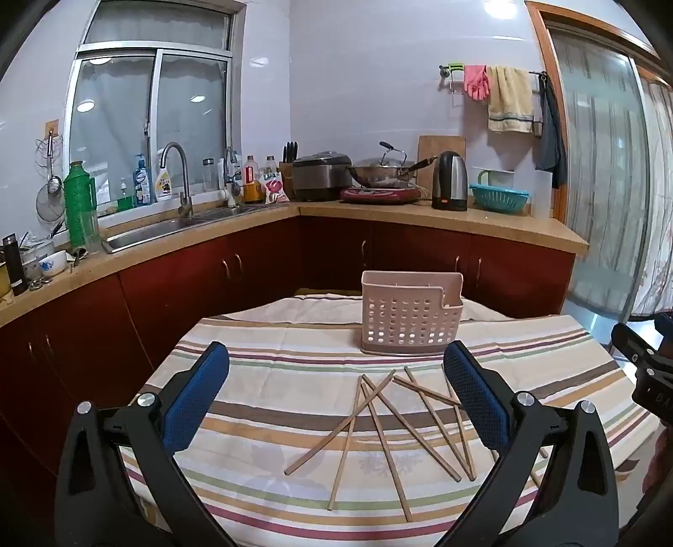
Query: pixel 417,135 further from lens than pixel 319,128
True or false?
Result: False
Query: pixel 515,376 further from lens than pixel 162,144
True or false?
Result: False
Query: pixel 243,373 further from lens than pixel 349,172
True or false?
Result: False
Query: Tell me the distance from the camera to pixel 250,236. I need it in millimetres.
Result: 921 millimetres
Query: What is the true 3D distance from pixel 319,128 to pixel 250,236? I need it in millimetres.
Result: 1071 millimetres
Query: What's the as-the-crow-flies distance from pixel 243,373 to pixel 417,135? I need it in millimetres.
Result: 1373 millimetres
